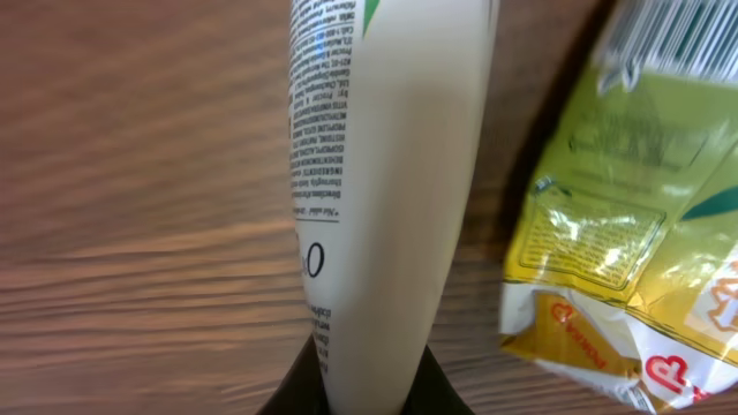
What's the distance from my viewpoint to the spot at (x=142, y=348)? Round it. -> Roughly 17 cm.
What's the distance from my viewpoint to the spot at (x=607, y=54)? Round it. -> Roughly 10 cm.
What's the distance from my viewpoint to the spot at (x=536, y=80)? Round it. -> Roughly 13 cm.
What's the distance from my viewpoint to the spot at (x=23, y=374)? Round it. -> Roughly 18 cm.
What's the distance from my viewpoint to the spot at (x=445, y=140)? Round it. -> Roughly 7 cm.
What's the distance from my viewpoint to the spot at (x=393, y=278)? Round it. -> Roughly 7 cm.
